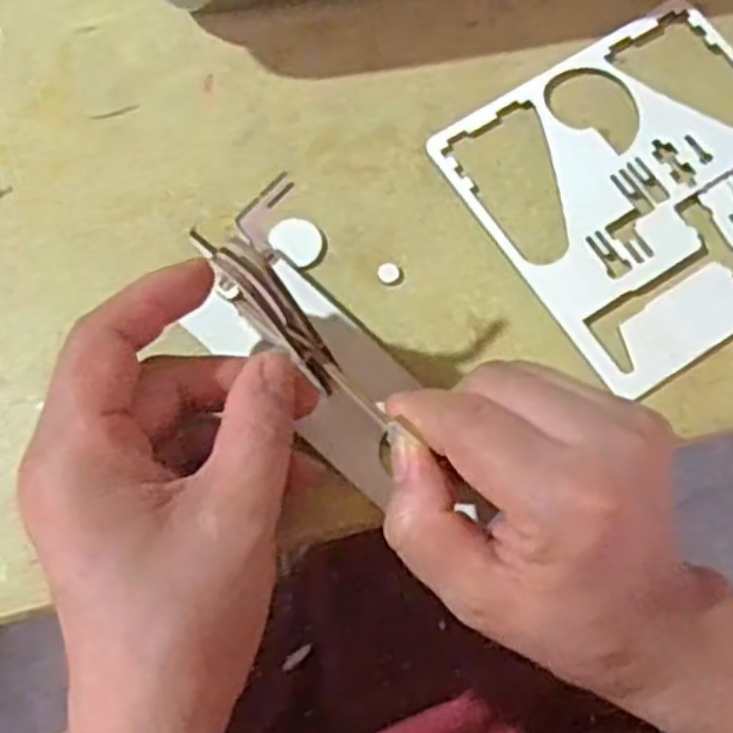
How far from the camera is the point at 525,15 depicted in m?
0.397

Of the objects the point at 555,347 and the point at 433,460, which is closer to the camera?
the point at 433,460

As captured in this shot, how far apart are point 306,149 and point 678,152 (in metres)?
0.161

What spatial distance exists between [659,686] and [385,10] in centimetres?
30.2

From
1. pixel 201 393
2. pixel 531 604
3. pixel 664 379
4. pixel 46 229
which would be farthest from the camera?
pixel 46 229

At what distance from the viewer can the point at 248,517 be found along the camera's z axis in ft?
0.871

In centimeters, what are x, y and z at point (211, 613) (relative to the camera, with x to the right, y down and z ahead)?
(-4.3, 6.9, 25.2)

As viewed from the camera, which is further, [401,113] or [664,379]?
[401,113]

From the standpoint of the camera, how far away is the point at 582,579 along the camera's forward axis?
251 mm

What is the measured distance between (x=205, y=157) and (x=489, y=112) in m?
0.124

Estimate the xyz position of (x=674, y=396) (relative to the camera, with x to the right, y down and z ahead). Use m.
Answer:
(0.121, 0.012, 0.334)

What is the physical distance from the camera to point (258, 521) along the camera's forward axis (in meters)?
0.268

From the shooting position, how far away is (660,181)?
0.364 m

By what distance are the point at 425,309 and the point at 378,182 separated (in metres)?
0.062

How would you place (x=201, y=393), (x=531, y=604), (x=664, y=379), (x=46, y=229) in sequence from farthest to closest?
(x=46, y=229), (x=664, y=379), (x=201, y=393), (x=531, y=604)

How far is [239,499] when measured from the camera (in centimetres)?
26.8

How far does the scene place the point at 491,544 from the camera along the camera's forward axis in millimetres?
275

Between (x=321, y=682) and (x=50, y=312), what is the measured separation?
33.8 centimetres

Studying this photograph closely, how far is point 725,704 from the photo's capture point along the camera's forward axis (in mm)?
269

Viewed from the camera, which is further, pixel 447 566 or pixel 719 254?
pixel 719 254

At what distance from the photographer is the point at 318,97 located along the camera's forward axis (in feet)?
1.280

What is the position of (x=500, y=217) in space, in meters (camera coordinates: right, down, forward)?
(0.057, -0.063, 0.364)

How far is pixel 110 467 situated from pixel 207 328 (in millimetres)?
97
